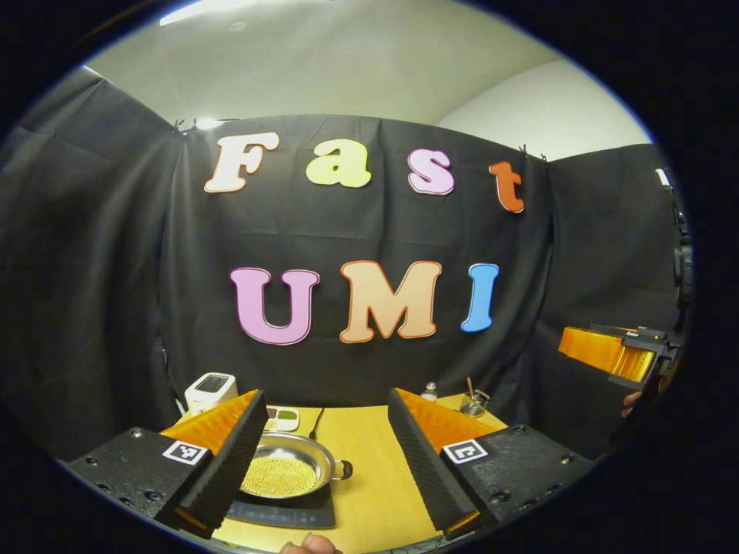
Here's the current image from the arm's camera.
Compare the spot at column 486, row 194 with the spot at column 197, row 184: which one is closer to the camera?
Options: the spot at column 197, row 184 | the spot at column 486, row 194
the spot at column 197, row 184
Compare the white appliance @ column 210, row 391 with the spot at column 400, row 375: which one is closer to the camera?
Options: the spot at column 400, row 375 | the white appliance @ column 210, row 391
the white appliance @ column 210, row 391
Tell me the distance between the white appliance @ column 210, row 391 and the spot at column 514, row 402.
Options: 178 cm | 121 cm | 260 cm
121 cm
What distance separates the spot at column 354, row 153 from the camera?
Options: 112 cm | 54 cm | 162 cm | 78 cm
78 cm
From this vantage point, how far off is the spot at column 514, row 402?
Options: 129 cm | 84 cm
84 cm
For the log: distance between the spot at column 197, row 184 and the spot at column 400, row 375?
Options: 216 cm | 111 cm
111 cm
